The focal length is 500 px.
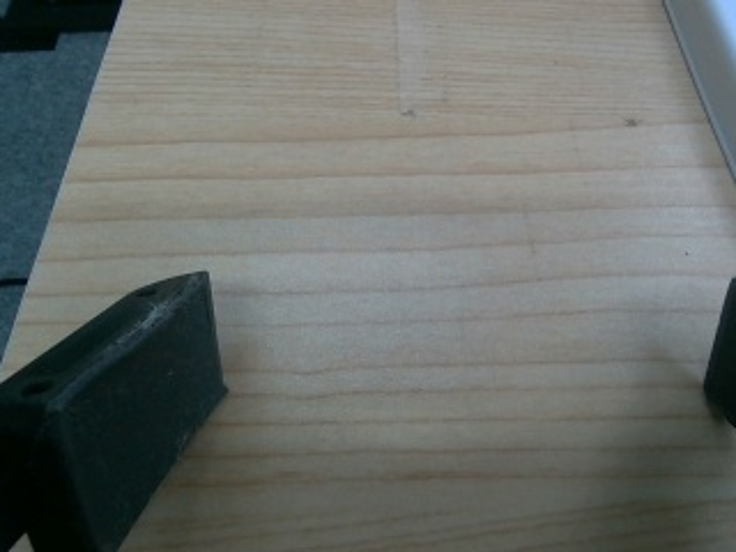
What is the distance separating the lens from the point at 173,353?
0.245 feet

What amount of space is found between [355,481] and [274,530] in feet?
0.052

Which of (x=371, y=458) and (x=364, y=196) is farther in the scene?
(x=364, y=196)

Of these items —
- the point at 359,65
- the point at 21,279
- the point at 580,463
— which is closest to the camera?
the point at 580,463

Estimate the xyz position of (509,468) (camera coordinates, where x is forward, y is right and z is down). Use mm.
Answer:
(89, 26, 35)

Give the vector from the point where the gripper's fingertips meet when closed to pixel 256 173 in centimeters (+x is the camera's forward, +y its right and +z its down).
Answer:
(0.8, -4.7, -3.2)

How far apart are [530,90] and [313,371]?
88 millimetres

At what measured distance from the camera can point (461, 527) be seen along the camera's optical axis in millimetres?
86

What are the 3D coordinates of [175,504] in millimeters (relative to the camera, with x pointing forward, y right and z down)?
(92, -34, 41)

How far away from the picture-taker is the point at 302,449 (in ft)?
0.308

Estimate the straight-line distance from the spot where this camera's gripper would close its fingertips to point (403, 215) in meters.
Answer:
0.025

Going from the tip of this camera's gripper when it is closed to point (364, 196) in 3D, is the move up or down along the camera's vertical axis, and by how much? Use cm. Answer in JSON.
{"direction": "up", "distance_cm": 2.6}

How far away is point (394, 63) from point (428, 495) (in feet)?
0.343

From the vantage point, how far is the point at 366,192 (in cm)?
11.6

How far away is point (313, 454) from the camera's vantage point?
0.094 meters

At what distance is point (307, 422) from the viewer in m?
0.096

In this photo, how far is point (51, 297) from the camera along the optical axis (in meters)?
0.111

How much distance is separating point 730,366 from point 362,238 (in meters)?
0.073

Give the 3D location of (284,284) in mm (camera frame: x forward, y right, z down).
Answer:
(108, -17, 2)

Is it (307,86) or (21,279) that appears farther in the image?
(21,279)

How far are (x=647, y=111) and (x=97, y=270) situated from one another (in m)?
0.134

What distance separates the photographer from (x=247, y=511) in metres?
0.091

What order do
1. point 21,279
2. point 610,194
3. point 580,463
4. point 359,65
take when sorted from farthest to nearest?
point 21,279 > point 359,65 > point 610,194 > point 580,463

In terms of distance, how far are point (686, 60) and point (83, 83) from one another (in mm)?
1053

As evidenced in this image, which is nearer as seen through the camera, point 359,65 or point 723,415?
point 723,415

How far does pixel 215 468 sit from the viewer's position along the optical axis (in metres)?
0.094

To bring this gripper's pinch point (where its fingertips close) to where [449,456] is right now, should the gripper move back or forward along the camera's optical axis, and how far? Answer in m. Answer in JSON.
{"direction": "back", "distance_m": 0.021}
